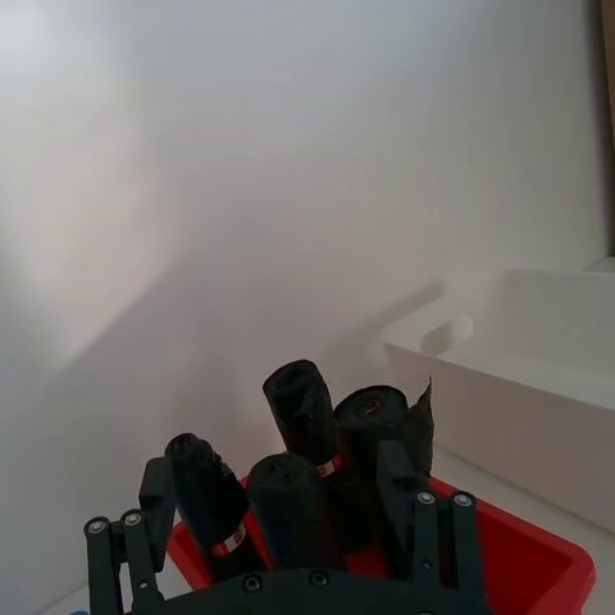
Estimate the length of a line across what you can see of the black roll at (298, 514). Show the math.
True size ≈ 3.5 cm
Edge pixels: (262, 526), (327, 505)
Size in pixels = sqrt((327 - 262)^2 + (526 - 505)^2) = 68 px
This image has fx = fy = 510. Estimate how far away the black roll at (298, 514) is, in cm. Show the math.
Distance from the camera = focal length * true size / size in pixels = 510 * 3.5 / 68 = 26.2 cm
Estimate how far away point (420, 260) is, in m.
0.61
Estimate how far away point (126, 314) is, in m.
0.46
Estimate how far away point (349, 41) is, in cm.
53.4
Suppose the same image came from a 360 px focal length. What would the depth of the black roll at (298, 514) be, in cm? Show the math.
Distance from the camera = focal length * true size / size in pixels = 360 * 3.5 / 68 = 18.5 cm
